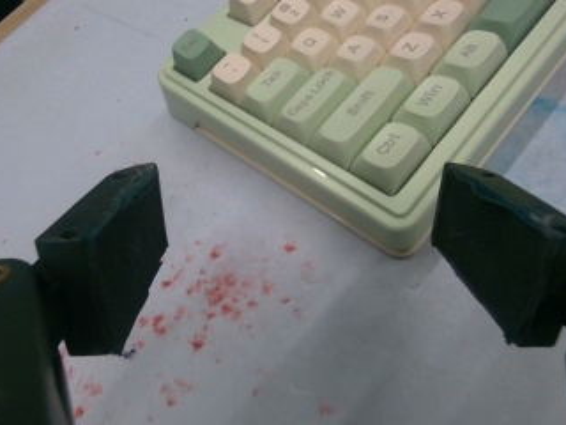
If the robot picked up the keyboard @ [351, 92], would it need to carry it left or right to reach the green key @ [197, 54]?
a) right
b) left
b
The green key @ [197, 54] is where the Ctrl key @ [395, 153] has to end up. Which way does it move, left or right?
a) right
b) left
b
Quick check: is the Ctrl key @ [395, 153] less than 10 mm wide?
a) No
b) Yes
a
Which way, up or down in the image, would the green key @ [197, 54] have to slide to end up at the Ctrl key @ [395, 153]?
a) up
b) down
b
